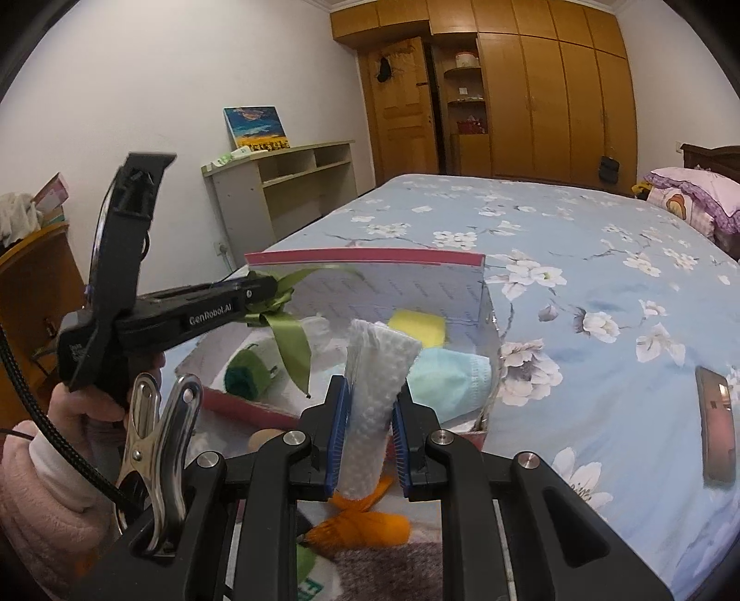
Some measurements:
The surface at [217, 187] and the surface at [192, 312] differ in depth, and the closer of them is the surface at [192, 312].
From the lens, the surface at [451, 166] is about 2.85 metres away.
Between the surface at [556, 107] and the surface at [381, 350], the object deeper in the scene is the surface at [556, 107].
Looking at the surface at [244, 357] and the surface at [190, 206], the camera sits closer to the surface at [244, 357].
